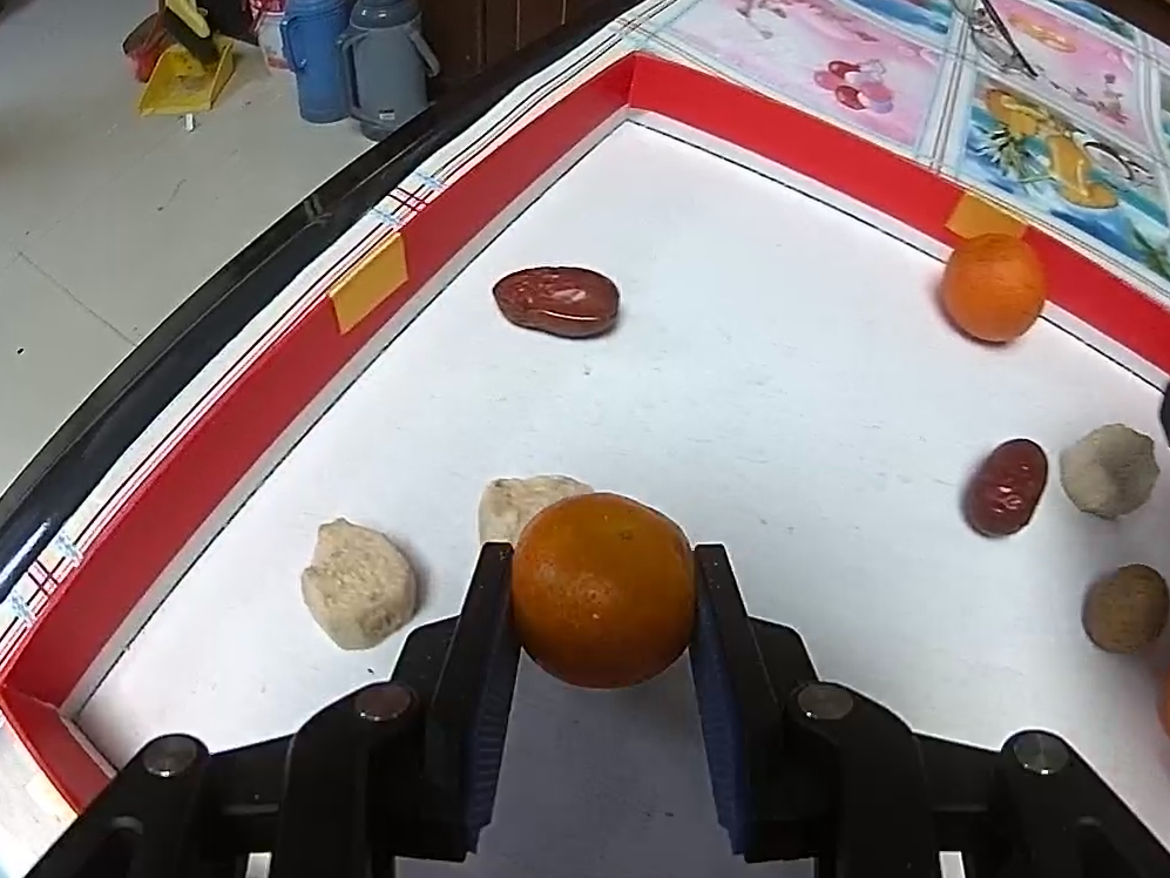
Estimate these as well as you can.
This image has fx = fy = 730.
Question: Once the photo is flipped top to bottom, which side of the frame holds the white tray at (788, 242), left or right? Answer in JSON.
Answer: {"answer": "right"}

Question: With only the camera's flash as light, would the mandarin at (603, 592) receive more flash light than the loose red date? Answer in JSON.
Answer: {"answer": "yes"}

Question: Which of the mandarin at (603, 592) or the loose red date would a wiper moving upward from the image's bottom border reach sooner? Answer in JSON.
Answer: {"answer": "the mandarin"}

